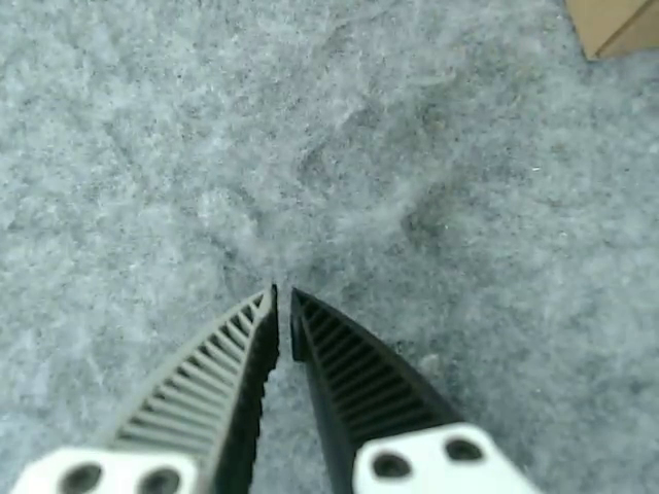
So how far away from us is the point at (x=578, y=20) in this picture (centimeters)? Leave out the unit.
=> 16
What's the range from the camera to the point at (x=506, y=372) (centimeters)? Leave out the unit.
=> 14
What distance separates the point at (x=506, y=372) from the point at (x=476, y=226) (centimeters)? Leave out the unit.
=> 5
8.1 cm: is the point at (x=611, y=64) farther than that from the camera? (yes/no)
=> yes
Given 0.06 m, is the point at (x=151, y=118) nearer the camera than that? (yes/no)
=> no
